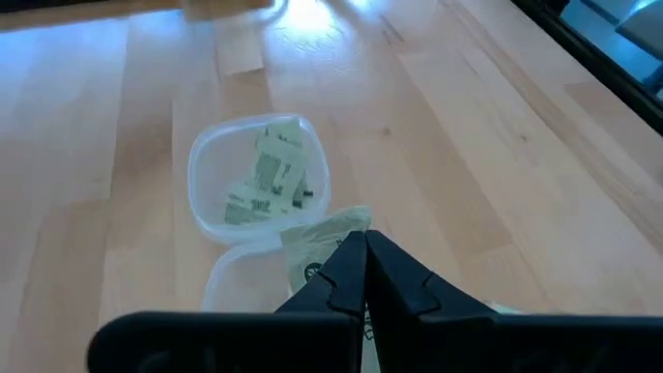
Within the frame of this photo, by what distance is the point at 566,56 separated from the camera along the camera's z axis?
35.1cm

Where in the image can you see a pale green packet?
[323, 240]

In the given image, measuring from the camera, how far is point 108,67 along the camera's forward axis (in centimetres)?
35.3

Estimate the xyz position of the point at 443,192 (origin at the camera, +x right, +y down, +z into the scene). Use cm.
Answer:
(8.3, 0.2, 25.6)

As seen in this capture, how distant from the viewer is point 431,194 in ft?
0.838

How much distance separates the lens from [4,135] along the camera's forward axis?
301 mm

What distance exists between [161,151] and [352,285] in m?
0.269

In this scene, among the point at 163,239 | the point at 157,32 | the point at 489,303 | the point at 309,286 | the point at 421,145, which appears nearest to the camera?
the point at 309,286

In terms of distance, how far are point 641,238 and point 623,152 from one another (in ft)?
0.272

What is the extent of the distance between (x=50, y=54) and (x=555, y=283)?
0.529 m

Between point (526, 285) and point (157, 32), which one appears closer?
point (526, 285)

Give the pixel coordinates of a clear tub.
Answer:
(236, 288)

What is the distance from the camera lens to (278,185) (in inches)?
8.81

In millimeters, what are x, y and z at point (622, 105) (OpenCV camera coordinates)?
(268, -79, 309)

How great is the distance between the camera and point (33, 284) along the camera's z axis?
22.1 centimetres

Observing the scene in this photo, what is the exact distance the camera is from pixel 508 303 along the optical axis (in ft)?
0.683

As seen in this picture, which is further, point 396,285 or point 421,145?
point 421,145

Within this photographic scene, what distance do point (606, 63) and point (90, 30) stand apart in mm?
579

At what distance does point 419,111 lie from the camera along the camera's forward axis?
304 millimetres
